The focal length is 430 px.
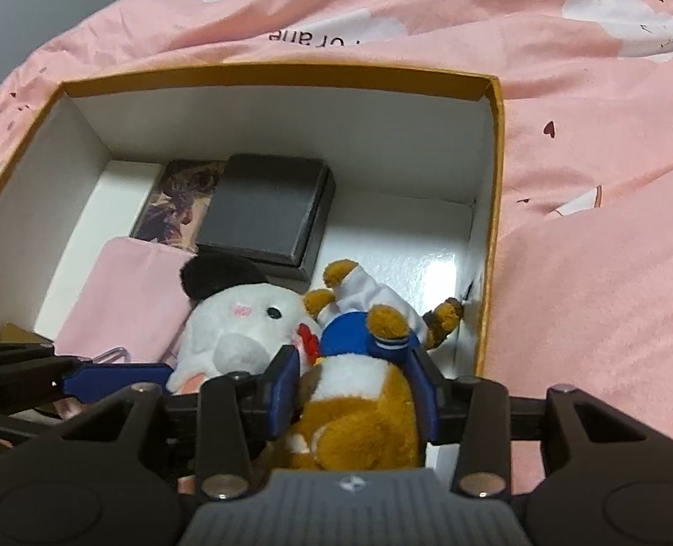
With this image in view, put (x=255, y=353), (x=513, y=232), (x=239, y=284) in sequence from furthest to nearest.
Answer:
(x=513, y=232) → (x=239, y=284) → (x=255, y=353)

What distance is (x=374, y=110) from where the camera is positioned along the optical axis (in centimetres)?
22.4

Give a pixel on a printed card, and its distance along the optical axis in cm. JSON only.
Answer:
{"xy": [175, 207], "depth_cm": 29.2}

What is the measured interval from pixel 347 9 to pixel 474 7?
5.46 inches

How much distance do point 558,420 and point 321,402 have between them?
2.68 inches

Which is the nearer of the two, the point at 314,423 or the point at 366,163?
the point at 314,423

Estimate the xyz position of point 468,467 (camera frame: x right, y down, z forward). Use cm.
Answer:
(2.0, 3.0, 6.1)

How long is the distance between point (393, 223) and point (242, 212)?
0.317 ft

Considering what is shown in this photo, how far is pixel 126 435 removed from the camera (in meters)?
0.068

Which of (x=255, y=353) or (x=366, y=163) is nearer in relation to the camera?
(x=255, y=353)

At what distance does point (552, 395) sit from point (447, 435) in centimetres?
2.5

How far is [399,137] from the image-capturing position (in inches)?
9.41

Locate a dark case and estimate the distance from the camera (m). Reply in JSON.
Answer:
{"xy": [269, 207], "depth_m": 0.266}

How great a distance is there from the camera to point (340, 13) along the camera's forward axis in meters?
0.419

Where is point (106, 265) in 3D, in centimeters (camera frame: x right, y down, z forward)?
(-14.1, -0.3, 24.2)

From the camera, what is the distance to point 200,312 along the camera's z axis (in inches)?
7.94

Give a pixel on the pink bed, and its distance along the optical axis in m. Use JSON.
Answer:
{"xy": [654, 154], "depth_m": 0.272}

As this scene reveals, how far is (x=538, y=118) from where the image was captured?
0.298m

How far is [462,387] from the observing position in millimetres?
97

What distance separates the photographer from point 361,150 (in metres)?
0.257
